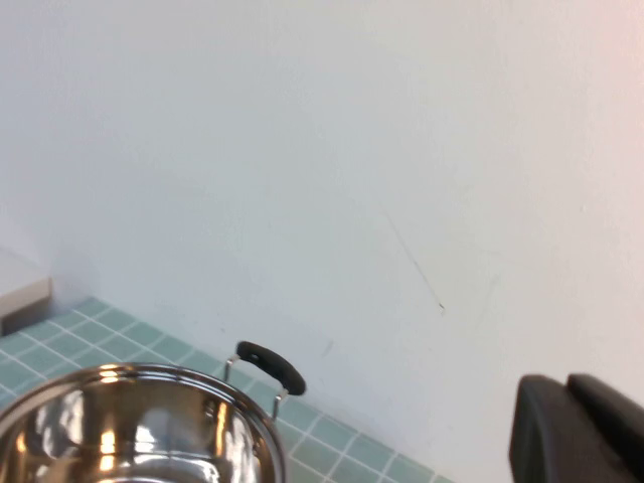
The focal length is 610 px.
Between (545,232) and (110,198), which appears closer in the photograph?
(545,232)

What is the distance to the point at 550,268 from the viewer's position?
517 mm

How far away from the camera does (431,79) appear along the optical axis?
51.1cm

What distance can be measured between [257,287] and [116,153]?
22.7 centimetres

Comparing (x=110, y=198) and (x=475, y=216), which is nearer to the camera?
(x=475, y=216)

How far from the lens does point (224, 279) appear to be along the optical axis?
701mm

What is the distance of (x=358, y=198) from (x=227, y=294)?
0.216 m

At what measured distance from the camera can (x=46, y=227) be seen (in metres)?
0.815

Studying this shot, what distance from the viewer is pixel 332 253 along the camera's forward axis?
2.026 ft

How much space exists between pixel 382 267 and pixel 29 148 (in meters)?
0.484

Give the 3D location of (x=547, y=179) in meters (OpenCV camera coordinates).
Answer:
(0.182, -0.060, 0.492)

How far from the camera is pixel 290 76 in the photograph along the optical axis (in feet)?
1.866

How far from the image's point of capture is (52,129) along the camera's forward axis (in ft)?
2.436

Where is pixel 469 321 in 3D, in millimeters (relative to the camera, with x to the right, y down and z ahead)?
(139, 62, 571)

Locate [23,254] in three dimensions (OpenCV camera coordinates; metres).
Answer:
(-0.413, -0.001, 0.857)

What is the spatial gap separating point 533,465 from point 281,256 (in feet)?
1.815

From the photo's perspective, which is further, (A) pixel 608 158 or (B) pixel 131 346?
(B) pixel 131 346

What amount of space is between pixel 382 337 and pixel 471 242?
0.477ft

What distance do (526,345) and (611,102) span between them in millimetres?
222

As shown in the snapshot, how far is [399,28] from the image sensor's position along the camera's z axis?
50.1 cm

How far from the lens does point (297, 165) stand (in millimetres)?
600
